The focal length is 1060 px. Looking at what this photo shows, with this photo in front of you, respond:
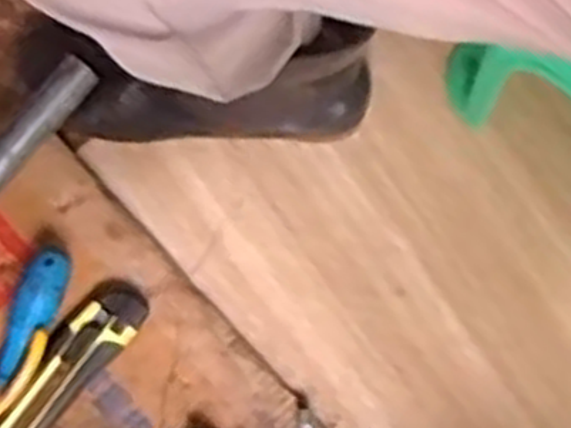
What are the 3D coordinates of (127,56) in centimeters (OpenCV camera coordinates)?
(-7.9, -8.0, 54.9)

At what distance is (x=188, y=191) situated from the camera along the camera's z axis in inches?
30.48

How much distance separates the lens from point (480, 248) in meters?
0.733

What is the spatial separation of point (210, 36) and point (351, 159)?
248mm

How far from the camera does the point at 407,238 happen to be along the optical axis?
74.2 cm

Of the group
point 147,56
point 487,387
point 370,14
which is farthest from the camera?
point 487,387

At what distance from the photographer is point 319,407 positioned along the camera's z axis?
714 mm

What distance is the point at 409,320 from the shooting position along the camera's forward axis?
72.6 centimetres

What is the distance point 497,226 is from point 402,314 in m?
0.092

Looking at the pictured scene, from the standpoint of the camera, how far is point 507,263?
0.729 metres

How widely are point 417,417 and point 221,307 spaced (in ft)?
0.527

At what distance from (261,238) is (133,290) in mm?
99

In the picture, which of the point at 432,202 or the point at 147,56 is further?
the point at 432,202

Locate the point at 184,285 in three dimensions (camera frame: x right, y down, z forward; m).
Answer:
(-0.070, 0.050, 0.741)

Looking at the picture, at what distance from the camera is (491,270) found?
2.391ft

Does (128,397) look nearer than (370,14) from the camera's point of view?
No

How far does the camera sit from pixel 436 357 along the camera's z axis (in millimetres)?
716

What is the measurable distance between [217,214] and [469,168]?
0.602 ft

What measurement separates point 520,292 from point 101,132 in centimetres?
31.4

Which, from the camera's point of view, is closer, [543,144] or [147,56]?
[147,56]

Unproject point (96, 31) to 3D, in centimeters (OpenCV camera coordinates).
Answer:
(-9.0, -8.7, 52.1)

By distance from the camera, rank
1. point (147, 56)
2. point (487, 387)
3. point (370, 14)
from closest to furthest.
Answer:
1. point (370, 14)
2. point (147, 56)
3. point (487, 387)

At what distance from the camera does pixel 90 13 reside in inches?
19.60
